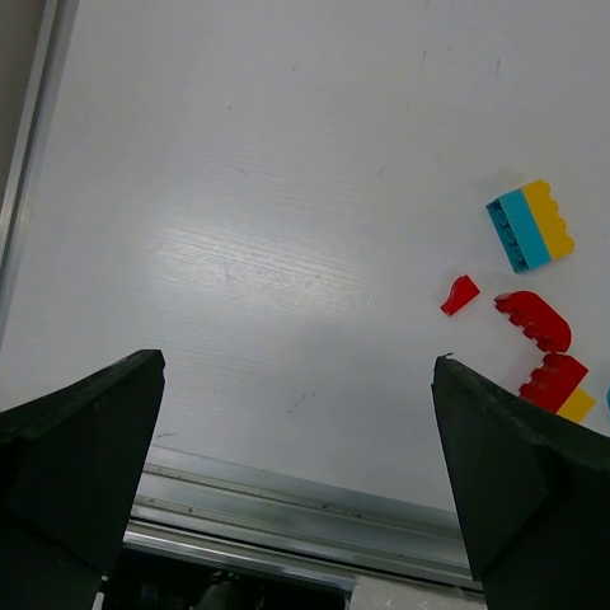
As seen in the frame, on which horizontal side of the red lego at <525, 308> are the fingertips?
left
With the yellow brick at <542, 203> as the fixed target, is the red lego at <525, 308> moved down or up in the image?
up
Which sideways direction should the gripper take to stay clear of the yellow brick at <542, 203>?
left
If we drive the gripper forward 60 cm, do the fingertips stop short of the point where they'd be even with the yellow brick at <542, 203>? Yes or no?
No
